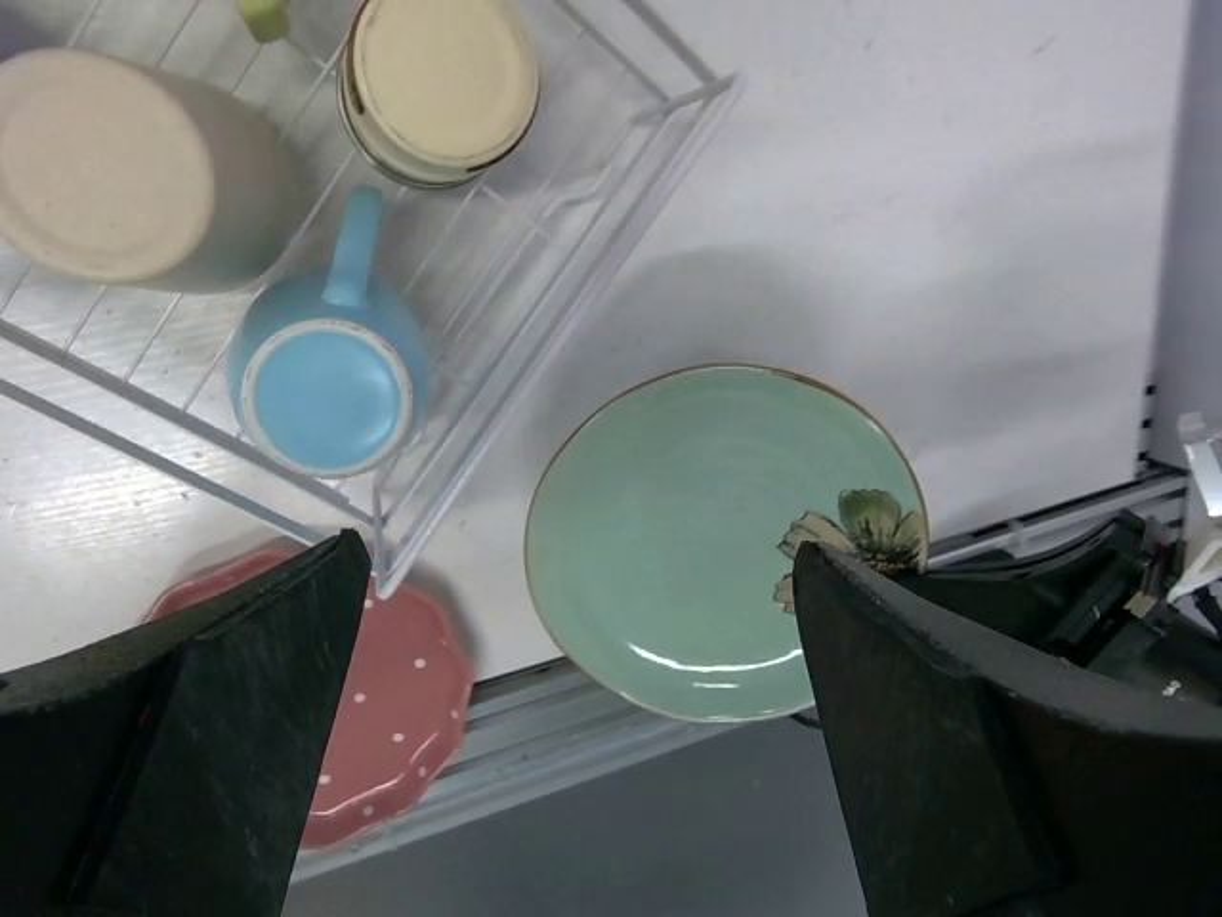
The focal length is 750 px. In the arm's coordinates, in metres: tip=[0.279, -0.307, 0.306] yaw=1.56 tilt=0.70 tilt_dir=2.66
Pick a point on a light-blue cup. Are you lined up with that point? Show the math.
Light-blue cup: pixel (329, 358)
Going straight down, the gripper lands at: (415, 360)
Gap right in the picture: about -0.044 m
Gap up in the picture: about 0.023 m
Picture right, in the arm's axes = (cos(yaw), sin(yaw)) = (cos(1.56), sin(1.56)) = (0.011, 1.000)
Picture up, in the arm's axes = (-sin(yaw), cos(yaw)) = (-1.000, 0.011)
Move = gap right * picture right + gap up * picture up = -0.044 * (0.011, 1.000) + 0.023 * (-1.000, 0.011) = (-0.023, -0.044) m
Target = tip + move = (0.279, -0.307) + (-0.023, -0.044) = (0.256, -0.351) m
Length of the move = sqrt((-0.023)^2 + (-0.044)^2) = 0.050 m
Lined up (within 0.02 m)? 0.050 >= 0.02, so no
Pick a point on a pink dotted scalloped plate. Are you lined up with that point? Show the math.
Pink dotted scalloped plate: pixel (401, 717)
Going straight down, the gripper lands at: (415, 360)
Gap right in the picture: about -0.023 m
Gap up in the picture: about -0.219 m
Picture right, in the arm's axes = (cos(yaw), sin(yaw)) = (cos(1.56), sin(1.56)) = (0.011, 1.000)
Picture up, in the arm's axes = (-sin(yaw), cos(yaw)) = (-1.000, 0.011)
Move = gap right * picture right + gap up * picture up = -0.023 * (0.011, 1.000) + (-0.219) * (-1.000, 0.011) = (0.219, -0.025) m
Target = tip + move = (0.279, -0.307) + (0.219, -0.025) = (0.498, -0.332) m
Length of the move = sqrt(0.219^2 + (-0.025)^2) = 0.220 m
Lined up (within 0.02 m)? 0.220 >= 0.02, so no
